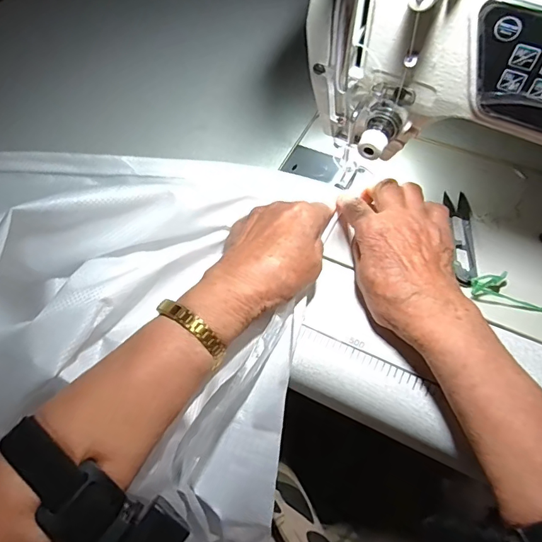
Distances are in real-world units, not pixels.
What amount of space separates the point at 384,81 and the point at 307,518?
37.8 centimetres

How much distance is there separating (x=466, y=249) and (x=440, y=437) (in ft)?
0.525

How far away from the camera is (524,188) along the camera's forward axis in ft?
1.359

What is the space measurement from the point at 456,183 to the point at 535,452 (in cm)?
25.6

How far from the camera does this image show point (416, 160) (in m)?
0.439

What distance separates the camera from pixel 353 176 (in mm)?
425

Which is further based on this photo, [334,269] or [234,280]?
[334,269]

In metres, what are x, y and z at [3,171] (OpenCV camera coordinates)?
(-0.230, -0.085, 0.379)

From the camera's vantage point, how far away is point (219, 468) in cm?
32.0

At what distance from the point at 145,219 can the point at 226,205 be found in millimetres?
65

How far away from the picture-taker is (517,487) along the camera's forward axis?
0.807ft

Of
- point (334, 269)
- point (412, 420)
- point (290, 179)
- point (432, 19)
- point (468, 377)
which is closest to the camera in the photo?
point (432, 19)

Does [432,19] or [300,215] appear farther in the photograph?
[300,215]

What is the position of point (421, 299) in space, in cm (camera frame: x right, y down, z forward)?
(10.5, 1.9, 30.9)

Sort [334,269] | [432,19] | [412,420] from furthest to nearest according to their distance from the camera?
1. [334,269]
2. [412,420]
3. [432,19]

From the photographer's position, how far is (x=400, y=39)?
0.837ft

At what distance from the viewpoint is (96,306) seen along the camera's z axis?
0.993ft

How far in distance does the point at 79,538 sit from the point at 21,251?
7.86 inches

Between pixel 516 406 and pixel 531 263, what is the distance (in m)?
0.161

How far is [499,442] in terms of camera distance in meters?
0.258

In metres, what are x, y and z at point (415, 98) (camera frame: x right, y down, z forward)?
(0.092, -0.109, 0.282)

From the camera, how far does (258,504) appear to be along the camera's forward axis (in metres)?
0.297

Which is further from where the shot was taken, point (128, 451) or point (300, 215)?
point (300, 215)
